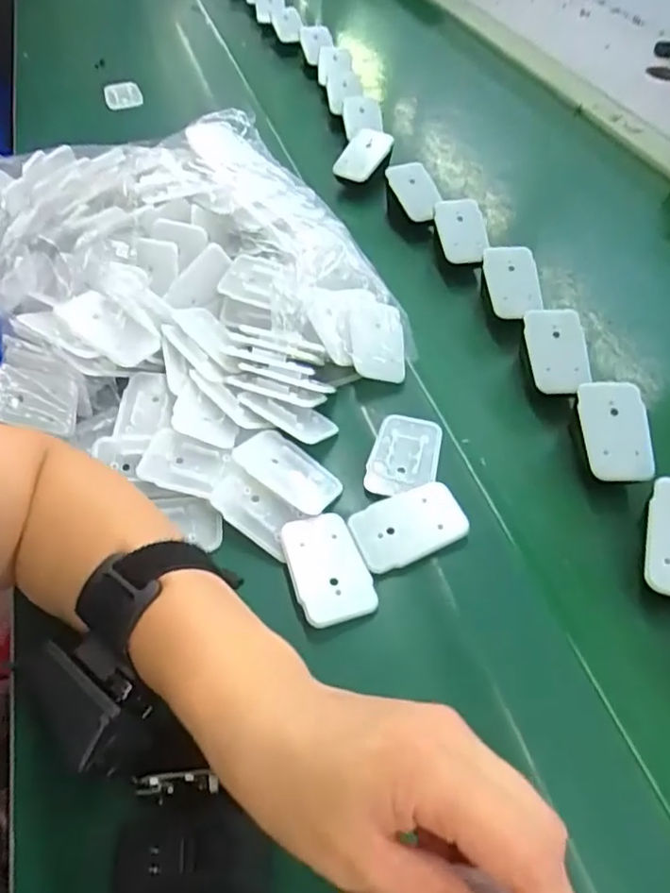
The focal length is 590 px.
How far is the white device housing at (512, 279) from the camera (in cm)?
49.1
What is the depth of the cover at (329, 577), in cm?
35.5
